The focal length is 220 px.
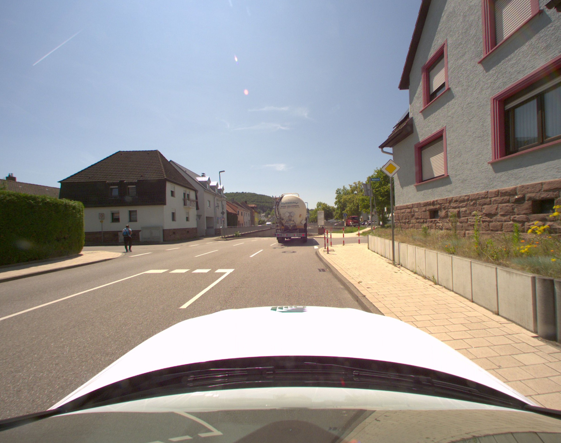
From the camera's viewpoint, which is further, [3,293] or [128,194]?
[128,194]

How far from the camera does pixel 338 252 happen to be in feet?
33.2

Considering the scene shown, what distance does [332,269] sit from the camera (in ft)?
21.9

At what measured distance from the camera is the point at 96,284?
595 centimetres

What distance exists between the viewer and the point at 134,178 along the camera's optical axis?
24.3 meters

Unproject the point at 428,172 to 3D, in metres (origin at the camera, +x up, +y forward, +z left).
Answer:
(1.97, 8.73, -6.00)

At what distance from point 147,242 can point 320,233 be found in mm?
22209

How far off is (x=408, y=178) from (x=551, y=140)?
17.1ft

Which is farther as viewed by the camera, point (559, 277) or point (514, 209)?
point (514, 209)

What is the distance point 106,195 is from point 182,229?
8.49 m

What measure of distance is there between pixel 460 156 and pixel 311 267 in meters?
5.99

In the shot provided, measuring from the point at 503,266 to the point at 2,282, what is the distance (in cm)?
1148

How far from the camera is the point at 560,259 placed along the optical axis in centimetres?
288

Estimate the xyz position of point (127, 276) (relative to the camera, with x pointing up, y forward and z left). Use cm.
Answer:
(-168, 682, 472)

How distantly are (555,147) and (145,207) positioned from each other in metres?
28.2

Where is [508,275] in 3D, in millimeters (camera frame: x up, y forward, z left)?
(-695, 2771, -2979)

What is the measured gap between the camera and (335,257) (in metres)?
8.84

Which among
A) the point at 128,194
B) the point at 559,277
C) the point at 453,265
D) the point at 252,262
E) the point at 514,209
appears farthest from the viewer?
the point at 128,194

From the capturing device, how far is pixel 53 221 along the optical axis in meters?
9.59

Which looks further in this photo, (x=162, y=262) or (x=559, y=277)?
(x=162, y=262)

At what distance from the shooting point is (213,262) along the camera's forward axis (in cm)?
878

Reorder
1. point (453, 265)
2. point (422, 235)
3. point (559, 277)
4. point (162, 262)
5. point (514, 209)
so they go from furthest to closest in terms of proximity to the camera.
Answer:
1. point (162, 262)
2. point (422, 235)
3. point (514, 209)
4. point (453, 265)
5. point (559, 277)

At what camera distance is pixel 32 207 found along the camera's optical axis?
8.76m
